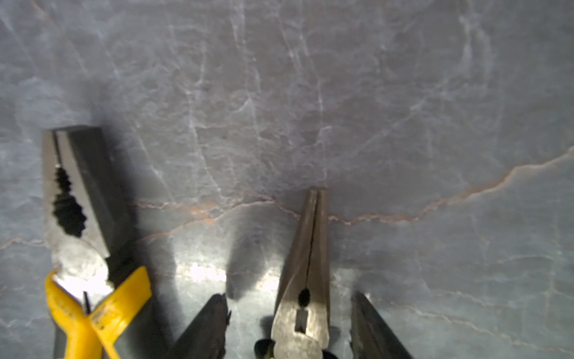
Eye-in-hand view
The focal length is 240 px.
Operator: What is the depth value of the point at (x=275, y=102) (millimeters)?
Robot: ~78 millimeters
Operator: distance camera the point at (x=163, y=320)
(in millimeters)
Robot: ~109 millimeters
Operator: How far from the camera would you say the point at (x=179, y=206) is (millimeters)?
Robot: ~92 millimeters
Operator: Tell me the distance from the viewpoint to the point at (x=59, y=284). (in millimeters)
Robot: ~91 millimeters
Operator: Camera-to-point at (x=538, y=81) range (millimeters)?
Robot: ~70 millimeters
Operator: Quick check: how far is the point at (x=538, y=81) from the point at (x=163, y=320) (millimeters)?
Robot: ~159 millimeters
